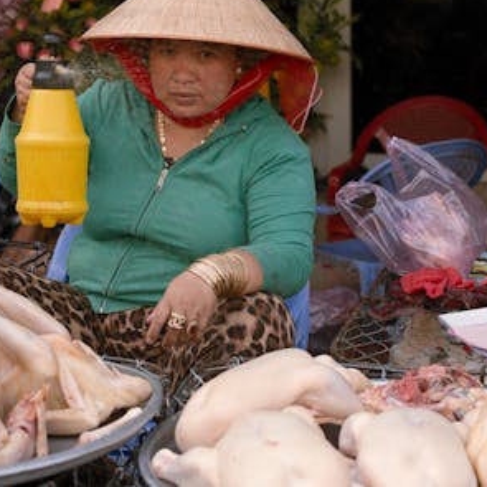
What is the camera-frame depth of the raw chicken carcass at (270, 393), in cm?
195.2
